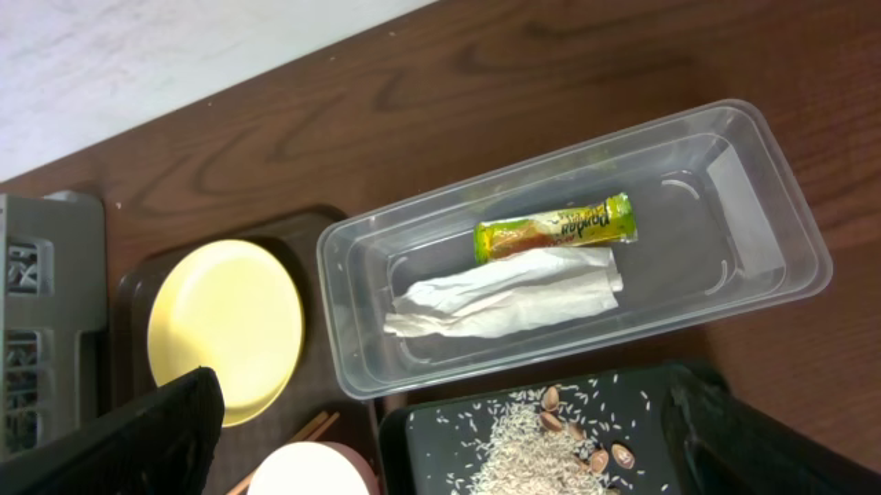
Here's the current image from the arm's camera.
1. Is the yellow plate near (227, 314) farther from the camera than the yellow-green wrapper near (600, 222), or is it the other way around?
the yellow plate
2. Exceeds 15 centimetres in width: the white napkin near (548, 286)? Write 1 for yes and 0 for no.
0
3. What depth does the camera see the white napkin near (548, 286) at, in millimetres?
358 millimetres
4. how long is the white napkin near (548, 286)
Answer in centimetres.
19.6 centimetres
